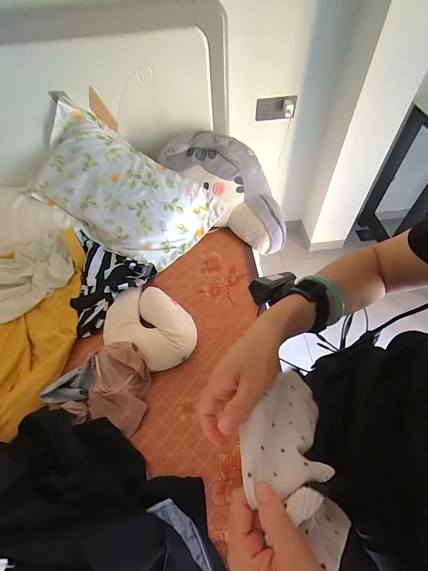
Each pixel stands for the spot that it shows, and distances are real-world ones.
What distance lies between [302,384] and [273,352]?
0.241 feet

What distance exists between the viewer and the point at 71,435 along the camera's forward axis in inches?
25.87

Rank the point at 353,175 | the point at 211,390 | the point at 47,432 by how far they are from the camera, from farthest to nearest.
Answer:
1. the point at 353,175
2. the point at 47,432
3. the point at 211,390

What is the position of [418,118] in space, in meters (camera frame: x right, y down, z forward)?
(0.926, -0.755, 1.237)

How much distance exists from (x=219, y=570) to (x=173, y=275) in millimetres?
791

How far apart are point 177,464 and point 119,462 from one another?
0.141 metres

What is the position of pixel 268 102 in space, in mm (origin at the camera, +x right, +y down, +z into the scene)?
(239, -795, 1188)

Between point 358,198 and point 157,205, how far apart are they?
1.201 metres

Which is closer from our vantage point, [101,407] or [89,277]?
[101,407]

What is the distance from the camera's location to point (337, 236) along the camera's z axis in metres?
1.732

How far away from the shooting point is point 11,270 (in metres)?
1.061

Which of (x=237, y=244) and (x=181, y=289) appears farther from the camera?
(x=237, y=244)

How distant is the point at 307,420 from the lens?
0.290m

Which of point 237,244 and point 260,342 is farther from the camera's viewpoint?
point 237,244

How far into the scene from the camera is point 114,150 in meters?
1.077

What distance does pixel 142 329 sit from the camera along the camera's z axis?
0.845 metres

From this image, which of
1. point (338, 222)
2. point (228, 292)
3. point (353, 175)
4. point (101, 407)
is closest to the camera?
point (101, 407)

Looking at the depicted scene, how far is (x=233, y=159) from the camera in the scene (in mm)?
1029

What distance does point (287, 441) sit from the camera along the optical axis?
0.859 ft

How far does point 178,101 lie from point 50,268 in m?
0.805

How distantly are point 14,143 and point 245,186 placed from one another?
98.1 cm

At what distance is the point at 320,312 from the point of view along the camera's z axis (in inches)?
13.29

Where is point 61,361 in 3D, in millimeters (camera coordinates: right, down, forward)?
(-479, 237, 857)
